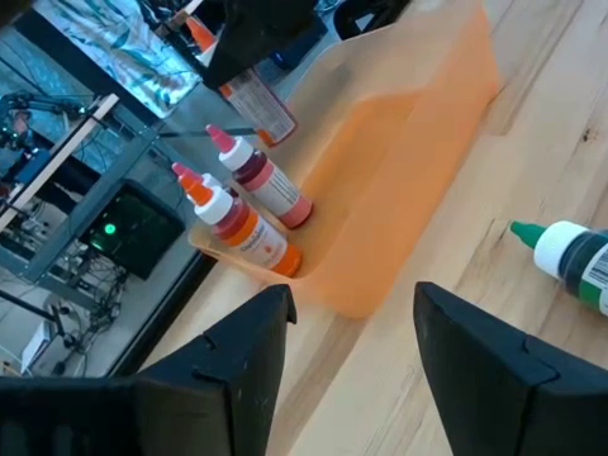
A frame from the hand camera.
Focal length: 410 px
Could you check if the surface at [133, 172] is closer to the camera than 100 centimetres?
nope
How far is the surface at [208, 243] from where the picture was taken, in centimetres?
Depth: 33.0 centimetres.
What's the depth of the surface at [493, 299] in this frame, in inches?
The depth is 8.7 inches.
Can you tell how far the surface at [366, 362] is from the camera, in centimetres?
About 25.0 centimetres from the camera.
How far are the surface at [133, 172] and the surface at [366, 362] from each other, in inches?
roughly 117.0 inches
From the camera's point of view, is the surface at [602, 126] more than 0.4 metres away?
nope
